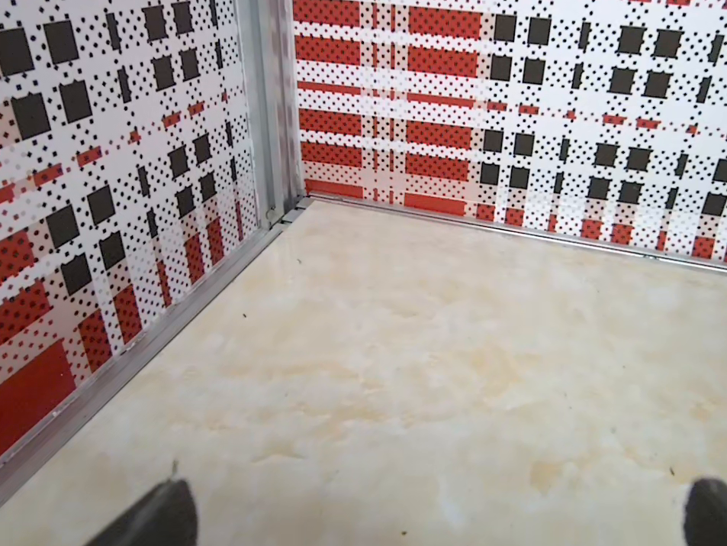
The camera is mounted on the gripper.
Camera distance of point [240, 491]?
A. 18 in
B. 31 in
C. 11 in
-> C.
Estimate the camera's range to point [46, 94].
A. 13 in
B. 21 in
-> A.
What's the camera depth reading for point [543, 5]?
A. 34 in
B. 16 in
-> B.
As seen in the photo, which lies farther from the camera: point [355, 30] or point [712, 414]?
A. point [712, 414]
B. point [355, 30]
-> B.
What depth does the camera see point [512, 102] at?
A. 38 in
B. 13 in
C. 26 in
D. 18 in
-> D.
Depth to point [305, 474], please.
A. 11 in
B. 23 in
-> A.
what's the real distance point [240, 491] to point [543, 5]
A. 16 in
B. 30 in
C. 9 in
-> A.
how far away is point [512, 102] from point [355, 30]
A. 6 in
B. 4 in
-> A.
